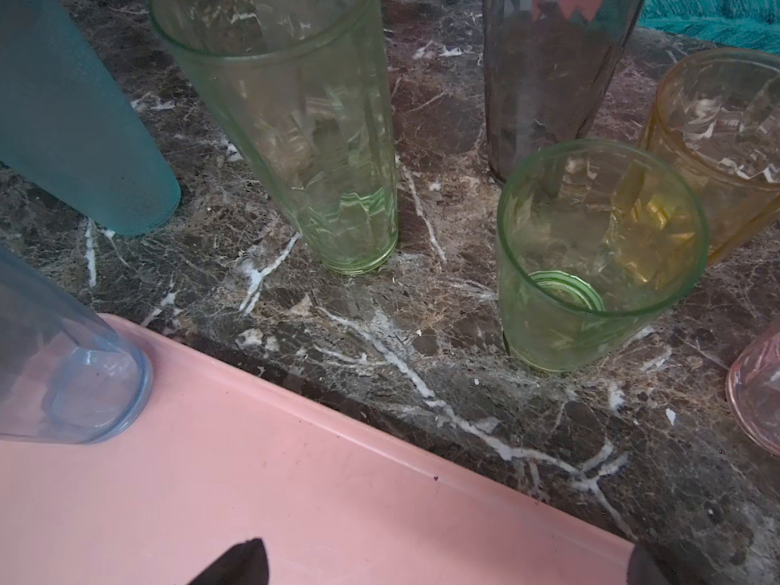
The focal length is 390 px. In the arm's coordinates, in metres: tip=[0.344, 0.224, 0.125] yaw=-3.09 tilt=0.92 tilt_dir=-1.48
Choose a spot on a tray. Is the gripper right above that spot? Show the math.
Tray: at (432, 574)
Going straight down, the gripper lands at: (451, 554)
Error right in the picture ≈ -0.009 m
Error up in the picture ≈ -0.009 m
Picture right, in the arm's axes = (cos(yaw), sin(yaw)) = (cos(-3.09), sin(-3.09)) = (-0.999, -0.052)
Picture up, in the arm's axes = (-sin(yaw), cos(yaw)) = (0.052, -0.999)
Move = error right × picture right + error up × picture up = -0.009 × (-0.999, -0.052) + (-0.009) × (0.052, -0.999) = (0.009, 0.009) m
Target = tip + move = (0.344, 0.224) + (0.009, 0.009) = (0.353, 0.233) m
Distance to move = √(0.009² + 0.009²) = 0.013 m
Lined up (within 0.02 m)? 0.013 < 0.02, so yes
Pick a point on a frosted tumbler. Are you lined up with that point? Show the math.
Frosted tumbler: at (1, 68)
Going straight down, the gripper lands at: (451, 554)
Error right in the picture ≈ -0.198 m
Error up in the picture ≈ 0.189 m
Picture right, in the arm's axes = (cos(yaw), sin(yaw)) = (cos(-3.09), sin(-3.09)) = (-0.999, -0.052)
Picture up, in the arm's axes = (-sin(yaw), cos(yaw)) = (0.052, -0.999)
Move = error right × picture right + error up × picture up = -0.198 × (-0.999, -0.052) + 0.189 × (0.052, -0.999) = (0.208, -0.179) m
Target = tip + move = (0.344, 0.224) + (0.208, -0.179) = (0.552, 0.045) m
Distance to move = √(0.208² + (-0.179)²) = 0.274 m
Lined up (within 0.02 m)? 0.274 ≥ 0.02, so no
